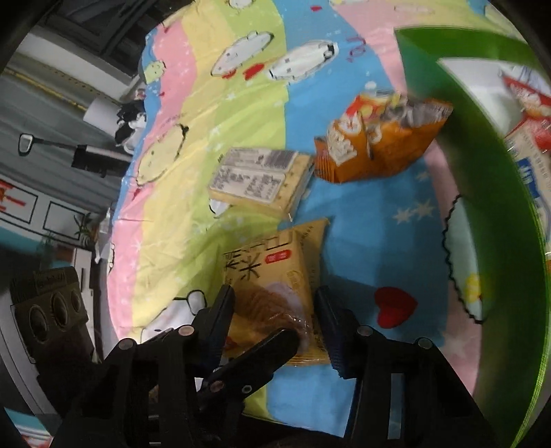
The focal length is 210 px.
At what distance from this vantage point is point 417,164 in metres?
0.118

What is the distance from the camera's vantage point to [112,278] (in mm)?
305

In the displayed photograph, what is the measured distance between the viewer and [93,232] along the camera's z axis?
1.600 meters

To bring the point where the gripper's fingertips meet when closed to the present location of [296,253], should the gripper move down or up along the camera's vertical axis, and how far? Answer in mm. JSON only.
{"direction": "up", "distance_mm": 26}

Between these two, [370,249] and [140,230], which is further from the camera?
[140,230]

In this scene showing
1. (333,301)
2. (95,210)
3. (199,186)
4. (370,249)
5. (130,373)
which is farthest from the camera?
(95,210)

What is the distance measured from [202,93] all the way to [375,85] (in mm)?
329

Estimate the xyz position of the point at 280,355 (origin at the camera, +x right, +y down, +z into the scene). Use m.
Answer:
(0.004, 0.059, 0.094)

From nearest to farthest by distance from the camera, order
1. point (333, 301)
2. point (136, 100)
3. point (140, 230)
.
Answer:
point (333, 301), point (140, 230), point (136, 100)

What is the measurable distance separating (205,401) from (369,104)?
165mm

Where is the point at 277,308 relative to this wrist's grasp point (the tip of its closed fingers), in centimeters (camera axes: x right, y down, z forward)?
(0.1, 0.3, -1.9)

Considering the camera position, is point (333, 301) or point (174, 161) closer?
point (333, 301)

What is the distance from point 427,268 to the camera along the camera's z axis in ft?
0.325

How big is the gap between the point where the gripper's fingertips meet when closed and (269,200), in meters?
0.069

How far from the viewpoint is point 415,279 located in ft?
0.334

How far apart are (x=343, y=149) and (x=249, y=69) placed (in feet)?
0.983

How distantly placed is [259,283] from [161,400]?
0.281ft

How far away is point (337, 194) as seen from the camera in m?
0.146

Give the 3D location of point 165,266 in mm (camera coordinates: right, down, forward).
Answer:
(-133, 38, 235)

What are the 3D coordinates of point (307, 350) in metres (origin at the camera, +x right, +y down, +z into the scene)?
(0.018, 0.062, 0.102)

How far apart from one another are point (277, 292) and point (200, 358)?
57mm

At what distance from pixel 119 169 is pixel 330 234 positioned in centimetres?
146.0

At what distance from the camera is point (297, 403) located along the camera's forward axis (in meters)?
0.116

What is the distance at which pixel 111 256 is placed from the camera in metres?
0.317

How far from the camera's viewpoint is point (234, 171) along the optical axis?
0.622 ft

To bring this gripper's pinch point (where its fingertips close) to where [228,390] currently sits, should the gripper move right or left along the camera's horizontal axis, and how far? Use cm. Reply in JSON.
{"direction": "left", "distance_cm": 2.0}

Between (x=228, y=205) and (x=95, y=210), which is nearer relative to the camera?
(x=228, y=205)
